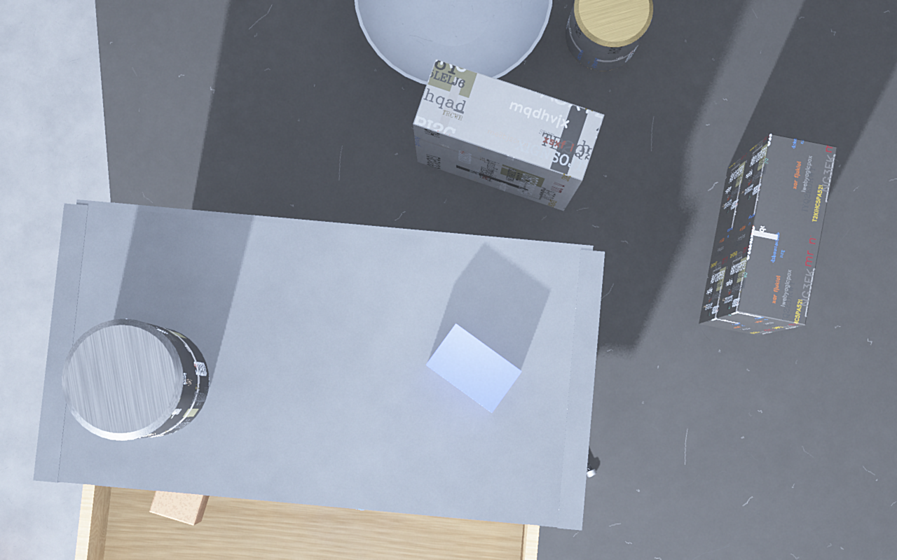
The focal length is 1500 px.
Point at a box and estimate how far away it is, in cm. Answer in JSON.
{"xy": [504, 135], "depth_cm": 129.3}
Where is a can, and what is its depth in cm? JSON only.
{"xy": [134, 380], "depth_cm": 91.2}
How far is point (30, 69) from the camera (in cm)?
232.2
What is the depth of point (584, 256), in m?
1.028
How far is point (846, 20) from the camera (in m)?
1.511
